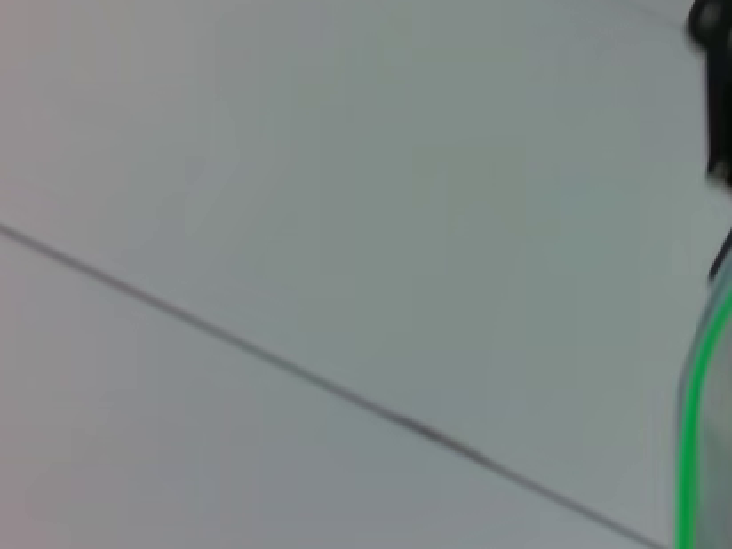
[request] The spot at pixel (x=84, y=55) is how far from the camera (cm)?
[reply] 56.4 cm.
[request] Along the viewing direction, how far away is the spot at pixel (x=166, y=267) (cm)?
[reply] 52.5 cm.
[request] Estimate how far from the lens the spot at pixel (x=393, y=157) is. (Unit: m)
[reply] 0.593 m.
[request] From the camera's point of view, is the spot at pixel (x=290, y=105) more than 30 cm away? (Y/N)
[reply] Y.
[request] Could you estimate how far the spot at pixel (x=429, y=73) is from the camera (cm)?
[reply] 62.2 cm.
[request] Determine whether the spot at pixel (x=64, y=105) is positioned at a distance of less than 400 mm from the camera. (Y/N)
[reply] N.
